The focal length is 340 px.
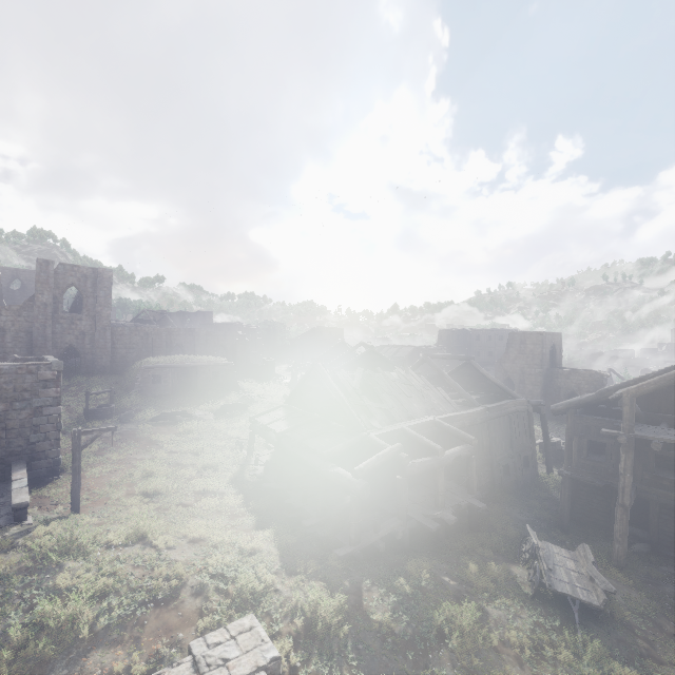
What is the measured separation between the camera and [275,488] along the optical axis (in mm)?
17328

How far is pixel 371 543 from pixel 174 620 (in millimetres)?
6773

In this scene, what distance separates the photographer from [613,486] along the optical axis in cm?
1571

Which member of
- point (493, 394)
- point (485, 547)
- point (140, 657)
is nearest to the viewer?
point (140, 657)

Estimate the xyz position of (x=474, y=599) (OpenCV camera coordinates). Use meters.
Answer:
(4.44, 8.52, 10.97)

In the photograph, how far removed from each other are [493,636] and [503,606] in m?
1.43

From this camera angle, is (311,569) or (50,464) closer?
(311,569)

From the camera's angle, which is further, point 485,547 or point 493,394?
point 493,394

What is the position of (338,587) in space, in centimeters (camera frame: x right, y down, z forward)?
(2, 797, 1074)

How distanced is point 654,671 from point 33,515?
21088 millimetres

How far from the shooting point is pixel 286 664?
8.24 metres

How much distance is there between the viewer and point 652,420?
1625 centimetres

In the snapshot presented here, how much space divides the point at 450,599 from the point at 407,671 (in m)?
2.91

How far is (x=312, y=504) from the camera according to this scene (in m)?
15.8

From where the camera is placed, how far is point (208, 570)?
10750mm

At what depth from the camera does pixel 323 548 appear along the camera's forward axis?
13.0 meters

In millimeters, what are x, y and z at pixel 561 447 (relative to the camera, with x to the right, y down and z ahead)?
(20503, 10083, 30875)

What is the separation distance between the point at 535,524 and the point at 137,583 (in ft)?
59.0

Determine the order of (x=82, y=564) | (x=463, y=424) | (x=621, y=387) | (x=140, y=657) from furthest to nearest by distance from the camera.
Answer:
(x=463, y=424)
(x=621, y=387)
(x=82, y=564)
(x=140, y=657)

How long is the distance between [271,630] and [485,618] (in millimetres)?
6464

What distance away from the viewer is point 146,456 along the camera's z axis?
67.8 feet

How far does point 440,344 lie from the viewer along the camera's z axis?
205 feet

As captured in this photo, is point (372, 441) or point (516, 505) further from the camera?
point (516, 505)
